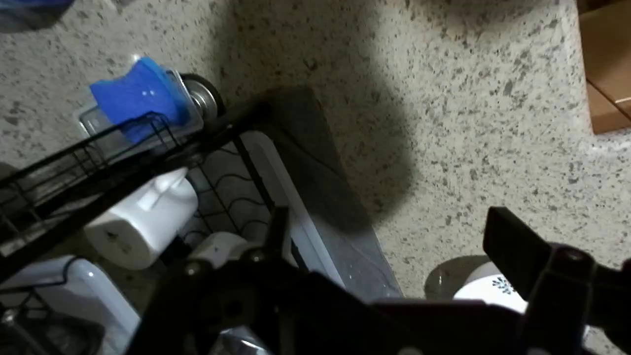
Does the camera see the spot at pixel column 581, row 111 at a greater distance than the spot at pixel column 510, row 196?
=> No
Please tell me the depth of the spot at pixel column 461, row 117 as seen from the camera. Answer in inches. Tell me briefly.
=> About 15.6 inches from the camera.
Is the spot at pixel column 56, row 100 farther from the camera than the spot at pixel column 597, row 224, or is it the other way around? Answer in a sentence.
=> It's the spot at pixel column 56, row 100.
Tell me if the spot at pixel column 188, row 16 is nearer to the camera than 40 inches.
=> Yes
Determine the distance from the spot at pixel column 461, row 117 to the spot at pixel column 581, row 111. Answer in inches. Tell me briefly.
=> About 4.4 inches.
